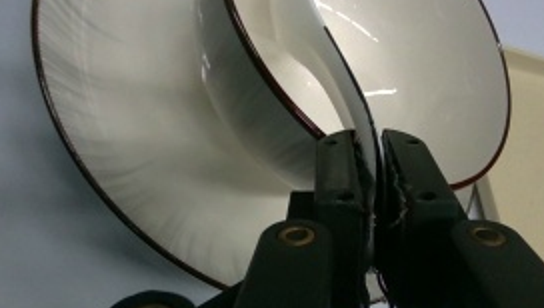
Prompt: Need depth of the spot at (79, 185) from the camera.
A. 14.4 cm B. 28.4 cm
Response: A

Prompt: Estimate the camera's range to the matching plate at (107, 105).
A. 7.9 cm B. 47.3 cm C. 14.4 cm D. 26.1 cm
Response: C

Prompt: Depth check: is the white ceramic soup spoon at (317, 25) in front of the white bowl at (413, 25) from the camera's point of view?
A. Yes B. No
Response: A

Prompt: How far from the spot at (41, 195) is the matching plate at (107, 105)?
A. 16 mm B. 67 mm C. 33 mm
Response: C

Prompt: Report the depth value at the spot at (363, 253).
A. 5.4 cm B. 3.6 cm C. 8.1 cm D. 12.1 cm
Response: C

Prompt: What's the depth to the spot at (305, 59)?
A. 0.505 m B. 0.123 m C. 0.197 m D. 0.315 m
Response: B

